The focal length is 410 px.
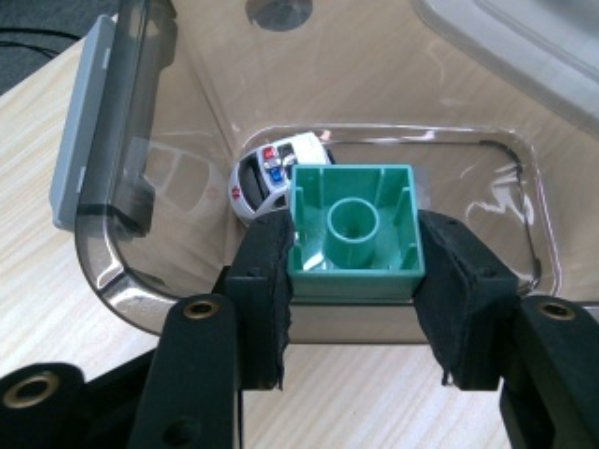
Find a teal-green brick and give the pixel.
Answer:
(352,232)

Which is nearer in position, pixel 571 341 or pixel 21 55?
pixel 571 341

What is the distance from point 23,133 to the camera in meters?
0.279

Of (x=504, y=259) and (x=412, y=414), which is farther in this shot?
(x=504, y=259)

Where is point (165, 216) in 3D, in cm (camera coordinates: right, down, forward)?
(-5.0, -0.3, 15.6)

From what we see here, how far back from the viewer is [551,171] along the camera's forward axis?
0.853 feet

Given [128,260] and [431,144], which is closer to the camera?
[128,260]

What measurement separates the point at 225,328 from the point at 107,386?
0.020 m

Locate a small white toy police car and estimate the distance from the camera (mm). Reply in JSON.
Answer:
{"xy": [272, 173], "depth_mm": 217}

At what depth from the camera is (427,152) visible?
0.265 m

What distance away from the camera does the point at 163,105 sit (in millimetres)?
163

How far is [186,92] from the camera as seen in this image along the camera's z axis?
0.609 ft

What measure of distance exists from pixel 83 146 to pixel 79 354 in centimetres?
13.9

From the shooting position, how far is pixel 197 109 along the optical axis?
200 mm

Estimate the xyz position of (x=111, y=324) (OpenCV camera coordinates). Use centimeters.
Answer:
(-10.6, 5.7, 23.5)

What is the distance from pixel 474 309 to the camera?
72 millimetres

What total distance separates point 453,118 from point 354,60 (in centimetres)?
8.3

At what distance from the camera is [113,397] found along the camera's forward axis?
65 mm

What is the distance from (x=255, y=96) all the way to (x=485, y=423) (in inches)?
9.68
